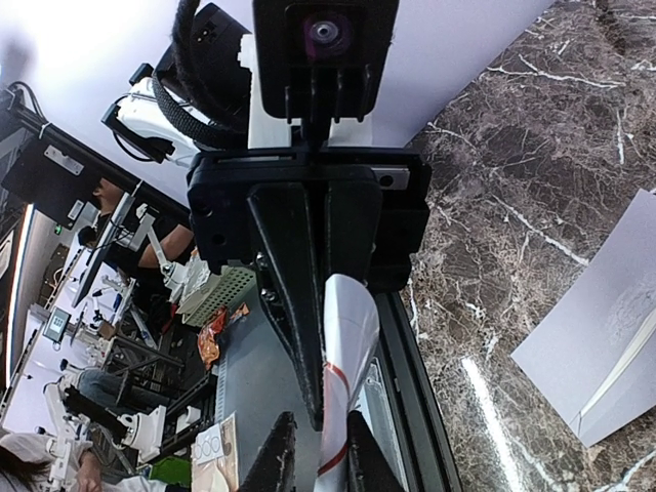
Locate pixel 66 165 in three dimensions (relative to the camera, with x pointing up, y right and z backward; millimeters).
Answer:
(199, -617, -692)

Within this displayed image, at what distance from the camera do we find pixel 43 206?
2.168 ft

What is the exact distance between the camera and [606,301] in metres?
0.239

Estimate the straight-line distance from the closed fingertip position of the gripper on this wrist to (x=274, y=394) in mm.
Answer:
513

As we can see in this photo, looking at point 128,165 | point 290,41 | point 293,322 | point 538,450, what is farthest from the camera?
point 128,165

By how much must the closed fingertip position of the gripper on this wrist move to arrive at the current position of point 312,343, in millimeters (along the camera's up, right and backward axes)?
(24, -2, -4)

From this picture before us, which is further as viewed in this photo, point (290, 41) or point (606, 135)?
point (606, 135)

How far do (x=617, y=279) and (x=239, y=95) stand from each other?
33.8 centimetres

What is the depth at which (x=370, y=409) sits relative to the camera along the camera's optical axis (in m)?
0.393

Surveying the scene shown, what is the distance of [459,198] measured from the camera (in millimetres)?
461

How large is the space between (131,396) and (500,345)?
2.791 m

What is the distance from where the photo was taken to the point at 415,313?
426mm

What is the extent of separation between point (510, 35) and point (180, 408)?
1143mm

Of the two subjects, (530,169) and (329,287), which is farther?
(530,169)

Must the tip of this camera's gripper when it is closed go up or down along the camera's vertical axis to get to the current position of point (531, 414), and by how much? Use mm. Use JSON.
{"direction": "down", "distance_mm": 98}

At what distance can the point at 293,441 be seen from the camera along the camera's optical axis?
8.1 centimetres

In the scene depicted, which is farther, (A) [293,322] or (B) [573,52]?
(B) [573,52]

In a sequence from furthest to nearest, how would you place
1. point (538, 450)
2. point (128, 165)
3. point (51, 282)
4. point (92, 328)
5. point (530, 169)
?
point (51, 282), point (92, 328), point (128, 165), point (530, 169), point (538, 450)

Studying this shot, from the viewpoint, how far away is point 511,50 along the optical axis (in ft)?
1.662

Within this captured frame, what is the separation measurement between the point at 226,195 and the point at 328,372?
0.250ft

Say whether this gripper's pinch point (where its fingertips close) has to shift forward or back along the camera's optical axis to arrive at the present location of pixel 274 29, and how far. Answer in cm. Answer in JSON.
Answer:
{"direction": "back", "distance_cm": 1.8}

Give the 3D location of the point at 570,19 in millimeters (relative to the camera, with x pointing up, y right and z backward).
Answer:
(393, 437, -410)

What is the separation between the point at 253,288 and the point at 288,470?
2.572ft

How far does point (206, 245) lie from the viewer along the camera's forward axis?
150 millimetres

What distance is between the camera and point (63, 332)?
8.690 ft

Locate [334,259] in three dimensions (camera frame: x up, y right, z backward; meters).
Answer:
(-0.004, 0.005, -0.110)

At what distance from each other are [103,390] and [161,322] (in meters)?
1.151
